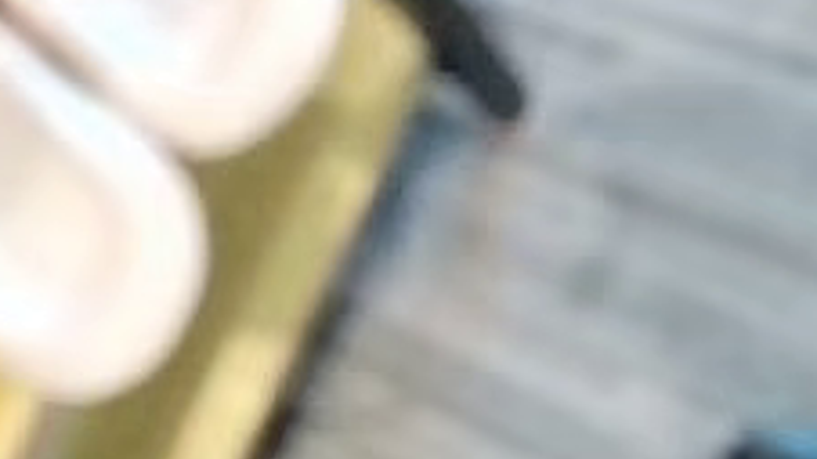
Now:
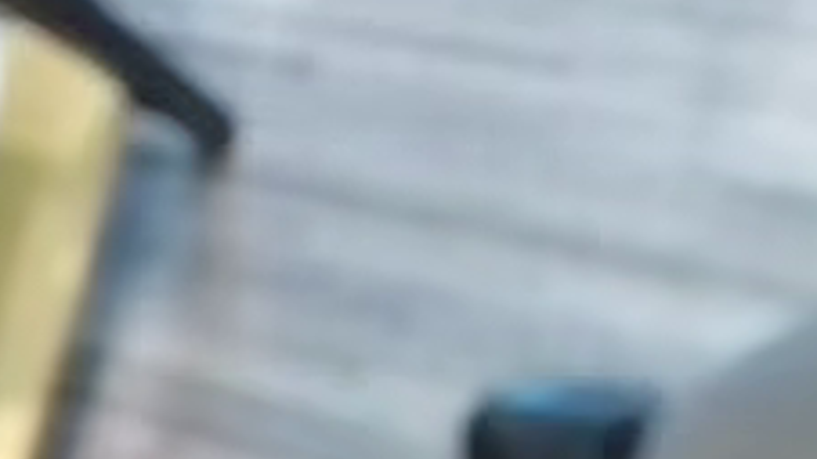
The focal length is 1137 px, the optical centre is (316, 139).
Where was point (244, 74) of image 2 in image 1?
[548, 52]
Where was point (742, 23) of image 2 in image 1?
out of view
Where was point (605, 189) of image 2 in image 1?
out of view
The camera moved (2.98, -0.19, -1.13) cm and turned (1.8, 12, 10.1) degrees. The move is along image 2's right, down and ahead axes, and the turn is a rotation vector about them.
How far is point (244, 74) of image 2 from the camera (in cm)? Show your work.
Same point in image 1: (548, 52)
Lens distortion: small
Without the rotation = (548, 52) rotated by (-1.8, -12, -10.1) degrees = (292, 71)
Disparity in x = 292 − 244 = 48 px
Pixels from centre = 292 − 316 = -24 px
Depth = (focal length × move right − pixels from centre × move ahead) ÷ disparity = (1137 × 2.98 − (-24) × (-1.13)) ÷ 48 = (3388.26 − 27.12) ÷ 48 = 3361.14 ÷ 48 = 70.0 cm
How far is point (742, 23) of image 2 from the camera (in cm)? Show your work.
Same point in image 1: out of view, so can't triangulate
Depth by eye ≈ 64.4 cm
